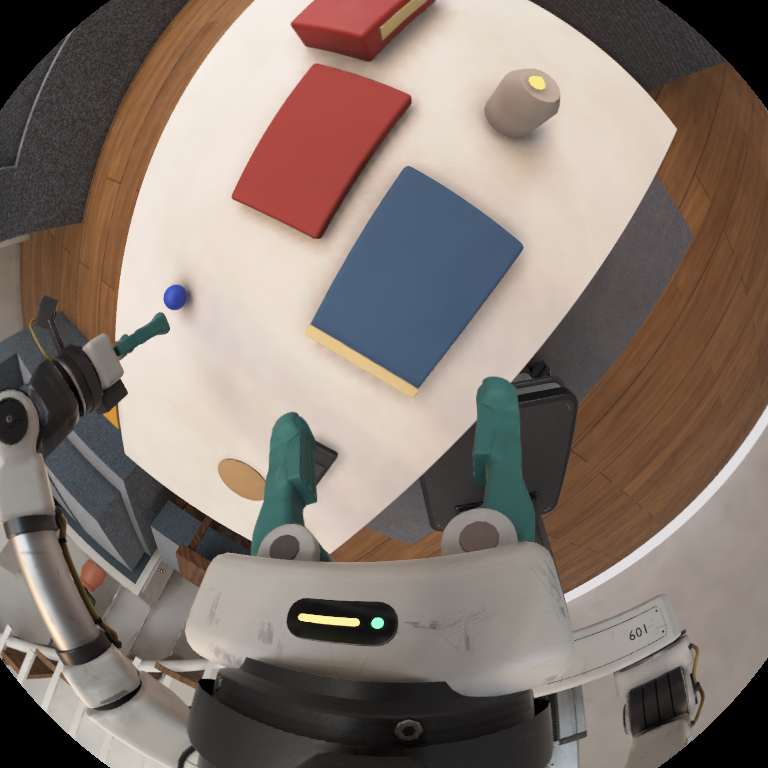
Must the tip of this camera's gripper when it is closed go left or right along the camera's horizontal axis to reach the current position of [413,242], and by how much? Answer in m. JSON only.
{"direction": "right", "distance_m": 0.027}

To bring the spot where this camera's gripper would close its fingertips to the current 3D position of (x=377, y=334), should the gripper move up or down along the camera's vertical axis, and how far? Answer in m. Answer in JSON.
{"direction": "up", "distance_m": 0.068}

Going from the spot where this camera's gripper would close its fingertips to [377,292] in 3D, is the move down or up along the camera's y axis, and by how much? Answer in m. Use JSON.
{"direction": "up", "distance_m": 0.110}

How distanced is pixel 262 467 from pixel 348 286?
1.215 feet

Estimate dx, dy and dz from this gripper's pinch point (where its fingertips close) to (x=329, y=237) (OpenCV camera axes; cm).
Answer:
(-6.5, -18.0, 16.8)

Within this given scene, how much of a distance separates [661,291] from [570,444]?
640 mm

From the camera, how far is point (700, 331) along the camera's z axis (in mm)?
614

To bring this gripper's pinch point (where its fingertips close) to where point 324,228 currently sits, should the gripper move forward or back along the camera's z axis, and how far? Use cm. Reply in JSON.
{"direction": "forward", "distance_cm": 15.1}

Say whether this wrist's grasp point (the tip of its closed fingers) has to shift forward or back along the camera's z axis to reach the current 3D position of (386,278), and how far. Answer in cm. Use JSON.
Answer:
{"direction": "forward", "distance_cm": 15.9}

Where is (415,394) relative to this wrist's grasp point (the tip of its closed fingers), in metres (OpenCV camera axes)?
(0.035, -0.001, 0.216)

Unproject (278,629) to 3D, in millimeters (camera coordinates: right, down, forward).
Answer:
(-18, 42, 33)

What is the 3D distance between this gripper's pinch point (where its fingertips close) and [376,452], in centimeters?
31.9

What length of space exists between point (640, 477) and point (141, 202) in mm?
1982

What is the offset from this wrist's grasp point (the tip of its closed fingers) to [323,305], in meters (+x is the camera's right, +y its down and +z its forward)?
(-0.070, -0.100, 0.179)

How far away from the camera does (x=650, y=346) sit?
2.270ft

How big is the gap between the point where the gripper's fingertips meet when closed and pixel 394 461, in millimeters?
329

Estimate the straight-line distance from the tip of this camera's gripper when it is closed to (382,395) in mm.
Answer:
257

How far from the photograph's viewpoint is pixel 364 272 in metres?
0.280

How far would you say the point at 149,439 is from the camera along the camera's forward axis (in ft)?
1.650

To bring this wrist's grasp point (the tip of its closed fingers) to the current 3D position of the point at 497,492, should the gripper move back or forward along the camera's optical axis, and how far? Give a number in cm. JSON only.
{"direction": "back", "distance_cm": 5.5}
